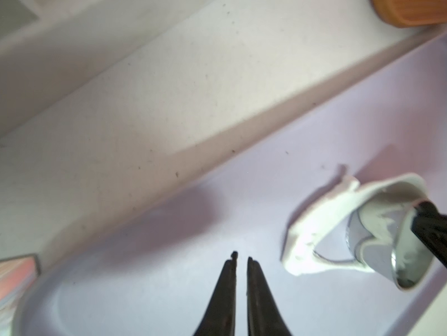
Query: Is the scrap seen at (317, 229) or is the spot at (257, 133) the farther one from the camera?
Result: the scrap seen at (317, 229)
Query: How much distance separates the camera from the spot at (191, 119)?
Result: 10.5 cm
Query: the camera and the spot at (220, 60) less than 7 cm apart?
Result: no
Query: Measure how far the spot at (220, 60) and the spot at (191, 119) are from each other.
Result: 3.5 cm
